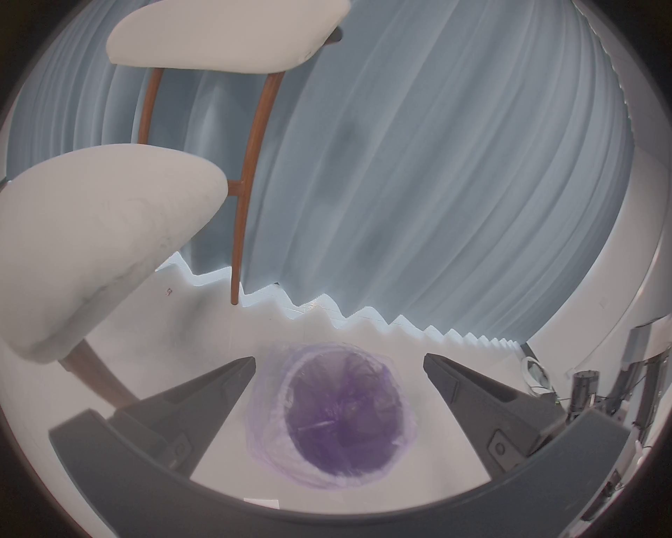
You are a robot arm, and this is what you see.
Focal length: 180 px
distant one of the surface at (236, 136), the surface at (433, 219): the surface at (433, 219)
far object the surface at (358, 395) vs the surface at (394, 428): the surface at (358, 395)
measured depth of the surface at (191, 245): 47.5 cm
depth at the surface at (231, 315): 52.6 cm
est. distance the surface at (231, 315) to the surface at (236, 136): 50.8 cm
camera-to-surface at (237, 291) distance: 52.9 cm
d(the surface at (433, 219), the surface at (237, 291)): 65.8 cm
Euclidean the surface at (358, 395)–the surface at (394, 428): 12.0 cm
